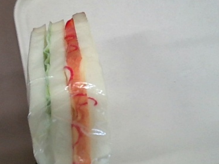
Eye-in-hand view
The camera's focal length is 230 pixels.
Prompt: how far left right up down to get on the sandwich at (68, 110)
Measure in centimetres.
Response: 0.0 to the left; 4.4 up

